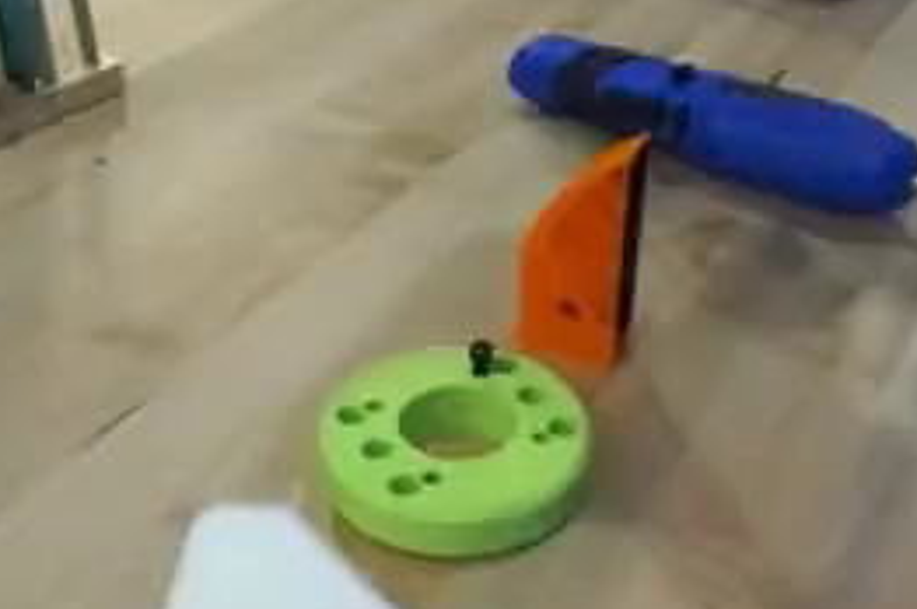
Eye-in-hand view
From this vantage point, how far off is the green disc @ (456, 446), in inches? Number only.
16.9
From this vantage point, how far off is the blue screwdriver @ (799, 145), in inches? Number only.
21.9
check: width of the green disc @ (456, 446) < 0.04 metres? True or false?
False
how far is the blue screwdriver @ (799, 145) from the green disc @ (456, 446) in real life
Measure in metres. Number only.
0.225
